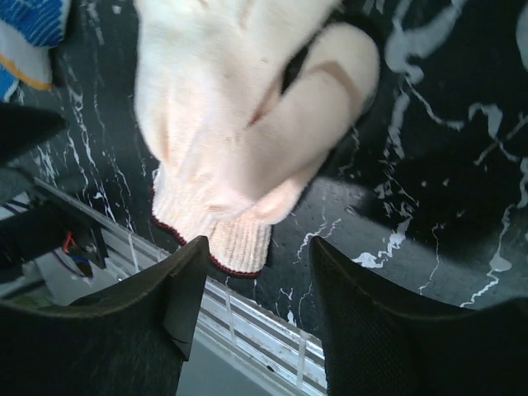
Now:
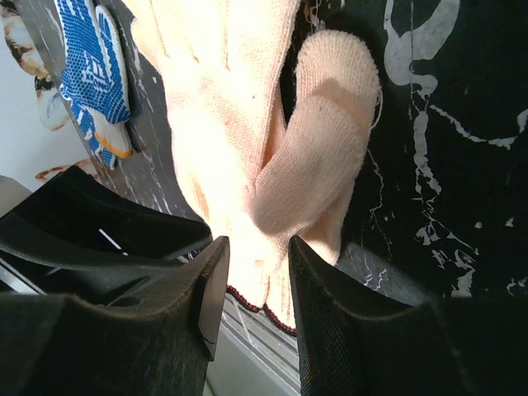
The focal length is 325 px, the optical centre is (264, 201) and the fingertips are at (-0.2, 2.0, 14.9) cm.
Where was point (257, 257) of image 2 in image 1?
[215, 204]
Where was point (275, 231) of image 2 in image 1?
[247, 186]
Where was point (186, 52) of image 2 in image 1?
out of view
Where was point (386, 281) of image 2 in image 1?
[338, 229]
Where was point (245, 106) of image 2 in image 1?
[249, 66]
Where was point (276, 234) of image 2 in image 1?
[248, 189]
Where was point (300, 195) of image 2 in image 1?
[282, 156]
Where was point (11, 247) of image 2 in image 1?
out of view
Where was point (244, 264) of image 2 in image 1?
[195, 207]
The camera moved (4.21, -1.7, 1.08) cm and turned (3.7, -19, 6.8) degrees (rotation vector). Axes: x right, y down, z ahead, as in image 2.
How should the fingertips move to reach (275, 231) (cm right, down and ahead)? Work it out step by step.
Same point in image 1: (247, 186)
Lens distortion: small
Without the rotation = (247, 186) rotated by (-3.7, 19, -6.8) degrees = (356, 203)
Shift in x = 356 - 275 = 81 px
Pixels from centre = 356 - 264 = 92 px
Depth = (focal length · move right - pixels from centre · move ahead) / shift = (325 · 4.21 - 92 · 1.08) / 81 = (1368.25 - 99.36) / 81 = 1268.89 / 81 = 15.7 cm
Right of the camera = (x - centre x) · depth / focal length = (275 - 264) · 15.7 / 325 = 0.5 cm
Down from the camera = (y - centre y) · depth / focal length = (231 - 201) · 15.7 / 325 = 1.4 cm
From the fingertips = (right, down, depth) - fingertips = (0.5, 1.4, 15.7) - (-0.2, 2.0, 14.9) = (0.7, -0.6, 0.8) cm
Would closing now pinch that exact spot? maybe
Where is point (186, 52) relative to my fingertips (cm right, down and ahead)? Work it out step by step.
Same point in image 1: out of view, so can't triangulate
Estimated depth ≈ 14.9 cm
Right of the camera = (x - centre x) · depth / focal length = (186 - 264) · 14.9 / 325 = -3.6 cm
Down from the camera = (y - centre y) · depth / focal length = (52 - 201) · 14.9 / 325 = -6.8 cm
From the fingertips = (right, down, depth) - fingertips = (-3.6, -6.8, 14.9) - (-0.2, 2.0, 14.9) = (-3.4, -8.8, 0.0) cm
Would closing now pinch that exact spot? no
